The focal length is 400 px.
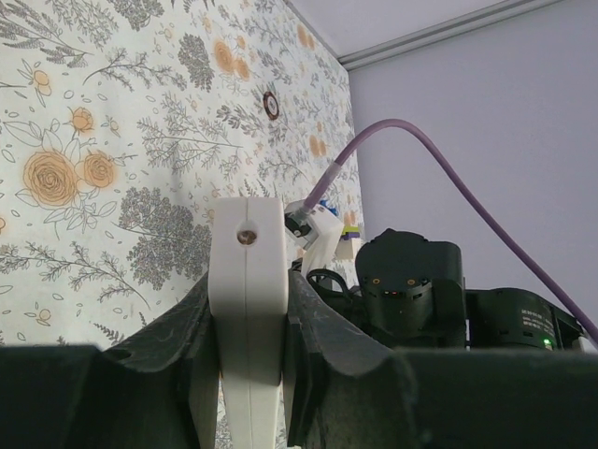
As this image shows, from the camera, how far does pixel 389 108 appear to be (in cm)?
93.3

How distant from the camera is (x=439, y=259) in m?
0.270

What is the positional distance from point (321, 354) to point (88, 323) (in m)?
0.259

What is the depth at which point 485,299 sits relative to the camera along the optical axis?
320mm

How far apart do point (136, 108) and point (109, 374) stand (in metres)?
0.352

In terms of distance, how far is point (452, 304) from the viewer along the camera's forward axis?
27.6 cm

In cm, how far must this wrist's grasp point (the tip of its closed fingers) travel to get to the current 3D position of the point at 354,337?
6.7

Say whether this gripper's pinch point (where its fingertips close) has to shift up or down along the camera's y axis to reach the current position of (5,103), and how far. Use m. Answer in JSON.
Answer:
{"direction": "up", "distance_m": 0.098}

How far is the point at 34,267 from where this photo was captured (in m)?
0.245

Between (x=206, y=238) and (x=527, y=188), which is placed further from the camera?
(x=527, y=188)

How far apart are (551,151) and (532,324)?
61.8cm

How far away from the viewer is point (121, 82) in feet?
1.090

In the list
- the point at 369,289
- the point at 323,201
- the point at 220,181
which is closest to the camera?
the point at 369,289

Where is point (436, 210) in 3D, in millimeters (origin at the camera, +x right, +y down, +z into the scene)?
(288, -28, 877)

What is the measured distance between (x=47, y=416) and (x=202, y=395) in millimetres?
56

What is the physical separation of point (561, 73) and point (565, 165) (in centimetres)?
17.2

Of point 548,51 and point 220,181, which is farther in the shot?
point 548,51

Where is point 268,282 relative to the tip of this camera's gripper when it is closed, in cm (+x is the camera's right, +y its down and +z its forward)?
(0.8, -0.5, -4.5)

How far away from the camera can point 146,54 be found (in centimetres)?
36.3

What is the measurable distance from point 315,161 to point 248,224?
0.601m

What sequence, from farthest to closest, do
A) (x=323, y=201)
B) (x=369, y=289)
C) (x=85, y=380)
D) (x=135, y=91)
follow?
(x=323, y=201) → (x=135, y=91) → (x=369, y=289) → (x=85, y=380)

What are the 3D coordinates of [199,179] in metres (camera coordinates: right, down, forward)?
(-0.104, -0.047, 0.412)

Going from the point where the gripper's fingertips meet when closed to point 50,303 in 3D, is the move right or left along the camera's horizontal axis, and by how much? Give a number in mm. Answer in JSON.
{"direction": "left", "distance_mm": 150}

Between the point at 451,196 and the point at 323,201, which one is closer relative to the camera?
the point at 323,201

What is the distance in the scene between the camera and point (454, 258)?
270mm

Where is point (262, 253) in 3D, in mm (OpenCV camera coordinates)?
(-10, 8, 107)

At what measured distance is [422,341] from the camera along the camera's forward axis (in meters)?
0.300
